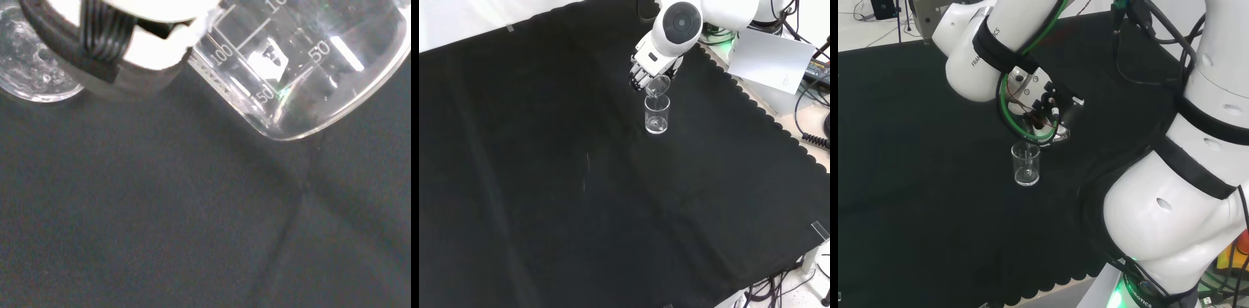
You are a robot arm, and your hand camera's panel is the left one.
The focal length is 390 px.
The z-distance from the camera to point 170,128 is 272 mm.
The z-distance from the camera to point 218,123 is 294 mm.
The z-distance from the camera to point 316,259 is 319 mm.
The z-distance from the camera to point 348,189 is 356 mm.
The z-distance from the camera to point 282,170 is 319 mm.
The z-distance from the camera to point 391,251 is 371 mm.
